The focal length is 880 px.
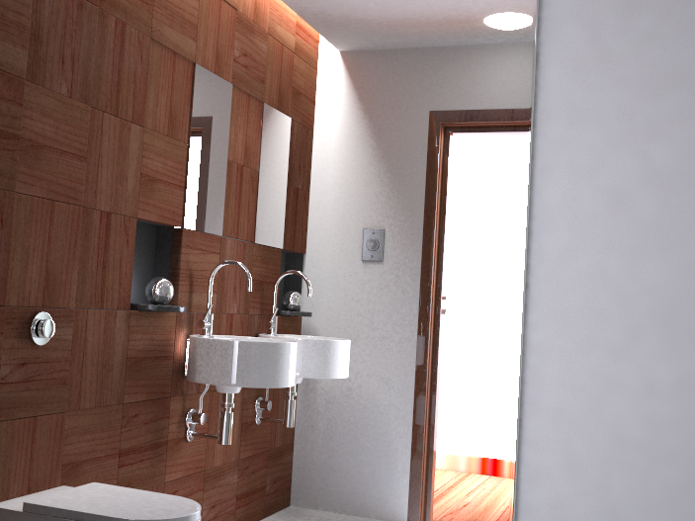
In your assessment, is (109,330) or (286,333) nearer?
(286,333)

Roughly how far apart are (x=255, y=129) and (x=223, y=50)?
0.19 metres

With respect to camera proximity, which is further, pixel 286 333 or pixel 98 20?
pixel 98 20

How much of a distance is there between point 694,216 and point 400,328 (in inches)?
22.2

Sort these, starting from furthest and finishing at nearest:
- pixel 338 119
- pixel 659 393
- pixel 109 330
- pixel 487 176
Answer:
pixel 109 330, pixel 338 119, pixel 487 176, pixel 659 393

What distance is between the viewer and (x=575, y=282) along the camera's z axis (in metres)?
1.62

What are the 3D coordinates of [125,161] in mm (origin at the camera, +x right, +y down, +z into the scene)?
(-498, -221, 1937)

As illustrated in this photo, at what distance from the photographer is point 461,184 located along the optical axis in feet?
5.52

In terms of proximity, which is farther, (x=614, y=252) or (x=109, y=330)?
(x=109, y=330)

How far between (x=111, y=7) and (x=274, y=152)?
0.55 m

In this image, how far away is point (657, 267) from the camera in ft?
5.19

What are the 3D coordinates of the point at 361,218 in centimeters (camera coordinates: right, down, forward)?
(3, -8, 174)

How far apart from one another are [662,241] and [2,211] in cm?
145

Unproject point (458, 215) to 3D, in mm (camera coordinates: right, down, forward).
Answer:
(210, -87, 1682)

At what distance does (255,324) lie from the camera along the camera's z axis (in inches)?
71.0

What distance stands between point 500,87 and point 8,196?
1164 millimetres

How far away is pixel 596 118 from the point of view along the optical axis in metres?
1.63

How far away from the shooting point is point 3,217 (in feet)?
6.67

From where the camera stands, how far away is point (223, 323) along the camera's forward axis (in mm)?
1827

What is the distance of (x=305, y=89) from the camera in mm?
1805

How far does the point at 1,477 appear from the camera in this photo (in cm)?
198

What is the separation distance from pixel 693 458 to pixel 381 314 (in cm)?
60

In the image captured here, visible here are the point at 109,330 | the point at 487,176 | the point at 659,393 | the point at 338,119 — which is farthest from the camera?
the point at 109,330
